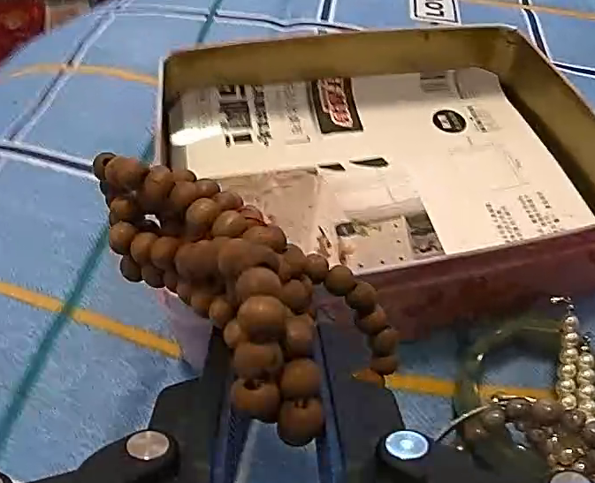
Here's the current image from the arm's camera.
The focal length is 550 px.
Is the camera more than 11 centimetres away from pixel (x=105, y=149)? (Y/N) Y
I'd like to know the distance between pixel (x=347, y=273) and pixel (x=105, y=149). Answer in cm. about 18.1 centimetres
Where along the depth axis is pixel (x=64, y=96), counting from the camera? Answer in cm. about 28.5 centimetres
